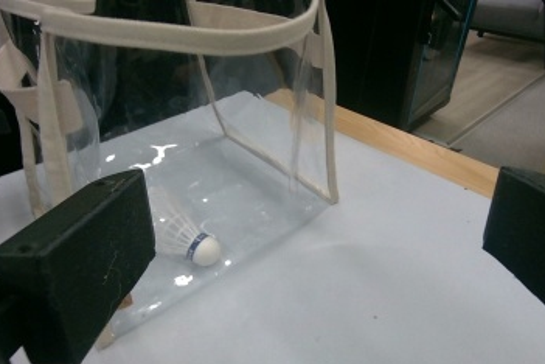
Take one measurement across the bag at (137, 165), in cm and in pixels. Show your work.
Physical span ≈ 30.6 cm
Endpoints: (23, 168), (333, 160)
Span in pixels = sqrt((333 - 23)^2 + (168 - 160)^2) = 310 px
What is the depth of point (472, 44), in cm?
327.7
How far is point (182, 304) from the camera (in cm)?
27.1
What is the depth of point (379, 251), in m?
0.31
